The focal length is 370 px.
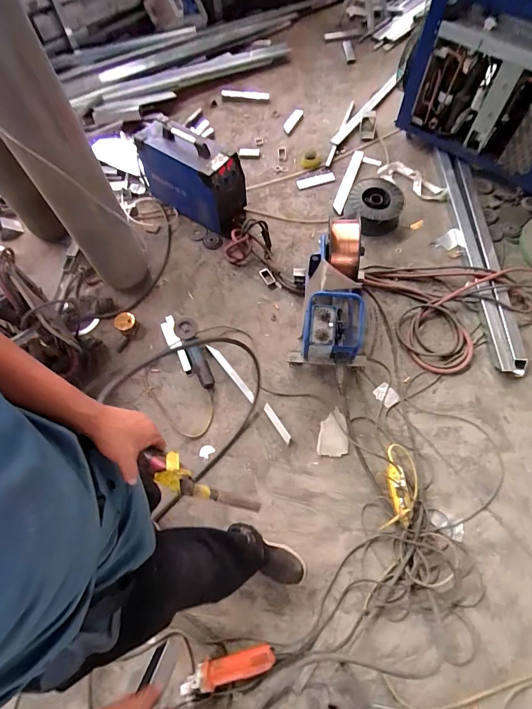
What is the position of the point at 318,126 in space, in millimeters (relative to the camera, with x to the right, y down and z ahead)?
(275, -1208, 1952)

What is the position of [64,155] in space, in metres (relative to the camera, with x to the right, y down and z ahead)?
(-0.569, -0.562, 1.037)

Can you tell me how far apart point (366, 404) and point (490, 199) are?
1204 millimetres

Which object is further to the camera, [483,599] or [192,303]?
[192,303]

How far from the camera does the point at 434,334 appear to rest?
148.0 centimetres

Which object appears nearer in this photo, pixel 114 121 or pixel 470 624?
pixel 470 624

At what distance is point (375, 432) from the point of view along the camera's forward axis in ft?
4.359

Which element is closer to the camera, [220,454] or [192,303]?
[220,454]

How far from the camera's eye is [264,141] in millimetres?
1895

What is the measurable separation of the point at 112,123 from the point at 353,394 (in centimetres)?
186.5

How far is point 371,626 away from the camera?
3.617ft

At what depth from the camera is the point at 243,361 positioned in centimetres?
142.8

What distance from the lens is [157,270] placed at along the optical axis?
161.7 cm

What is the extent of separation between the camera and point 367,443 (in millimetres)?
1303

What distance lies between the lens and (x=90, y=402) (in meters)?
0.500

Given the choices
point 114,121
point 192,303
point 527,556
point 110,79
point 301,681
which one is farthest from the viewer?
point 110,79

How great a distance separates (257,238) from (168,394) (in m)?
0.763

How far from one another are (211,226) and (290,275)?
43.7 cm

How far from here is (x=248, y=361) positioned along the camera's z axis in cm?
142.7

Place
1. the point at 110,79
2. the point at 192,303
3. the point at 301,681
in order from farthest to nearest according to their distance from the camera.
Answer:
the point at 110,79, the point at 192,303, the point at 301,681

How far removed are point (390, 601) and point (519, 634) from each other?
14.83 inches

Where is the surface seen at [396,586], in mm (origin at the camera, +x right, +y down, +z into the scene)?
(404, 720, 1135)

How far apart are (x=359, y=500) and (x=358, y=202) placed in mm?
1228
